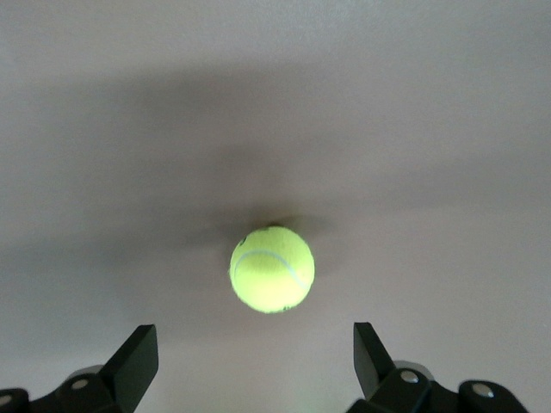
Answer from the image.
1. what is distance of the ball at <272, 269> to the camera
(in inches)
9.9 in
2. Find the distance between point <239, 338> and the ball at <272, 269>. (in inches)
5.8 in
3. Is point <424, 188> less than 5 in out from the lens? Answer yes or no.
no
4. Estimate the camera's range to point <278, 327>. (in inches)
13.8 in
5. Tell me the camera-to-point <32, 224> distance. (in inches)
11.3 in
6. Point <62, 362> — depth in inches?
14.4 in
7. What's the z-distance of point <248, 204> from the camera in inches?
11.2 in
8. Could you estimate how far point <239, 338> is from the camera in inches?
14.1 in
